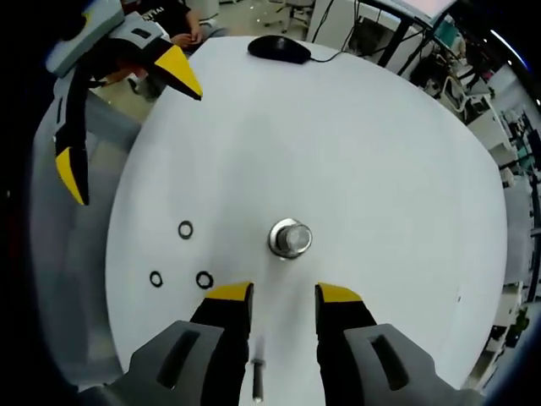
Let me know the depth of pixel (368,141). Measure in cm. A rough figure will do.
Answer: 20 cm.
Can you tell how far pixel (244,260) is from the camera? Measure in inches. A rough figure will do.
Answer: 6 in.
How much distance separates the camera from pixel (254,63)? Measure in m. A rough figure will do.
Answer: 0.22 m.
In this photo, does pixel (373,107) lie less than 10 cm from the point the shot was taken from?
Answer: No.
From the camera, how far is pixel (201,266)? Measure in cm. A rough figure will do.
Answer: 16 cm.
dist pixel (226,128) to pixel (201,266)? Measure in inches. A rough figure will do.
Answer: 6 in.
